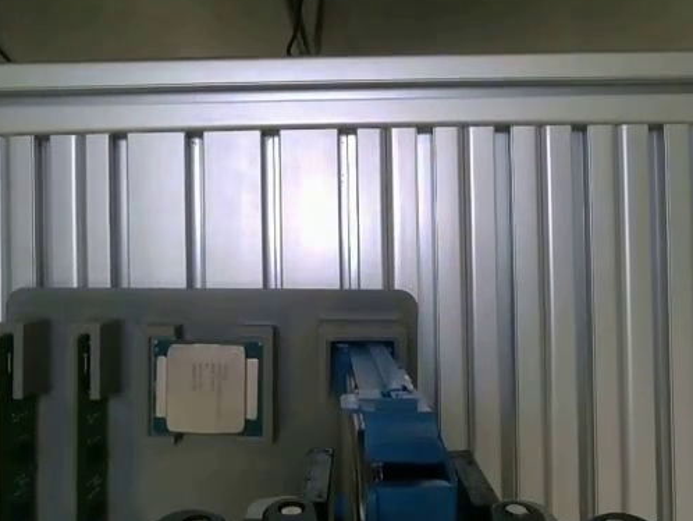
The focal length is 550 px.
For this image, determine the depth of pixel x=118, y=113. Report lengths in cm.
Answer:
27.9
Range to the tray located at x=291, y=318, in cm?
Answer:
27.1
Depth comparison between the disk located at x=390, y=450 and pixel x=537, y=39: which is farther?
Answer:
pixel x=537, y=39
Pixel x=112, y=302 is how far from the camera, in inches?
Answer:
10.6
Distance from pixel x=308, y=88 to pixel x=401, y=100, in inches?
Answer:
1.9
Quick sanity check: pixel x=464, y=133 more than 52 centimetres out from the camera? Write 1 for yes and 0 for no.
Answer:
0
